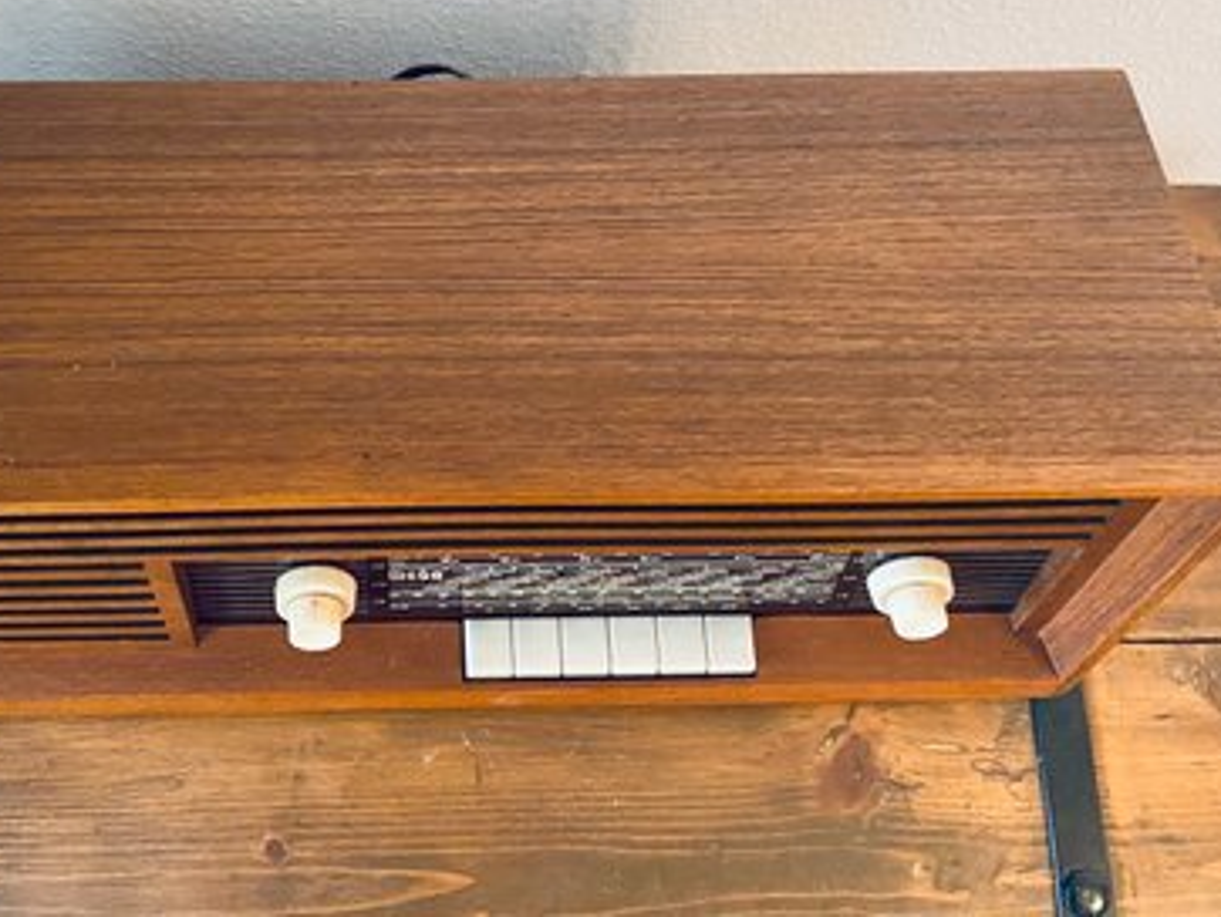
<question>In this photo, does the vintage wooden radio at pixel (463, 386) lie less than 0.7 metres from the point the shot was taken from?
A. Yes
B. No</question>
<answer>B</answer>
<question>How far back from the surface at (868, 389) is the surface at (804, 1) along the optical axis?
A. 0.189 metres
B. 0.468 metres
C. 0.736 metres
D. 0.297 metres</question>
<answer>A</answer>
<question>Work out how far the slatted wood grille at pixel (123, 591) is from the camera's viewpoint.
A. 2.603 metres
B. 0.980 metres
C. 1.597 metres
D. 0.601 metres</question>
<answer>B</answer>
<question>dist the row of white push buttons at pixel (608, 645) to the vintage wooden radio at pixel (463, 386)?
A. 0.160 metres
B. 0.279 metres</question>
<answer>A</answer>
